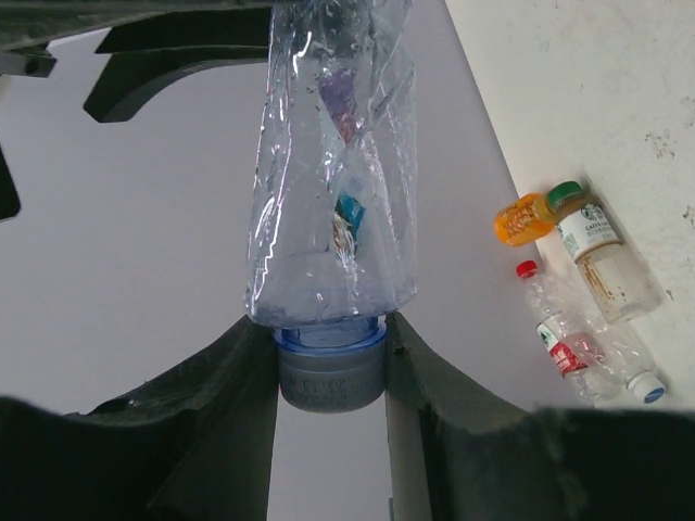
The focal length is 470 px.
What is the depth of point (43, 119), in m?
0.76
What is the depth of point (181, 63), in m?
0.17
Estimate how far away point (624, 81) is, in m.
0.44
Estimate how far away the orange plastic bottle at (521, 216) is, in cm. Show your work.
True span ≈ 5.8 cm
Opposite edges: (515, 203), (533, 240)
Apparent span = √((533 - 515)² + (240 - 203)²) = 41 px
Distance from the camera = focal length · true span / apparent span = 470 · 5.8 / 41 = 66.5 cm
